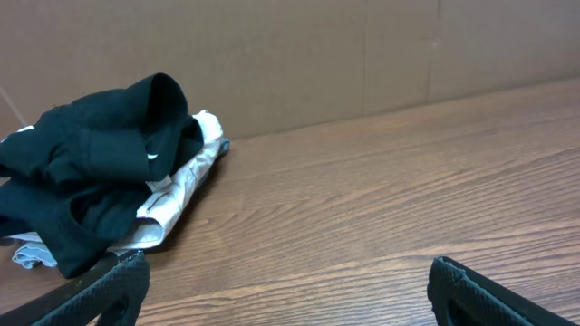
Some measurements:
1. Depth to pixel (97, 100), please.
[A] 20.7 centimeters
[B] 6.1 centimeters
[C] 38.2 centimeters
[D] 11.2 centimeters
C
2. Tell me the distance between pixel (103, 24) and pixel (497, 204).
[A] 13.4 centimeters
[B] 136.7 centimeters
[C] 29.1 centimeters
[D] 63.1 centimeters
D
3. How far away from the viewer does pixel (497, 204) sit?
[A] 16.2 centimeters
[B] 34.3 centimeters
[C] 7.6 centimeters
B
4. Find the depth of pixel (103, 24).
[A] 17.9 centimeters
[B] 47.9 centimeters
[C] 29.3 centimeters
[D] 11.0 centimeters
B
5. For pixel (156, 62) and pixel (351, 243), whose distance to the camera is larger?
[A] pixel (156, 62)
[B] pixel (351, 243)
A
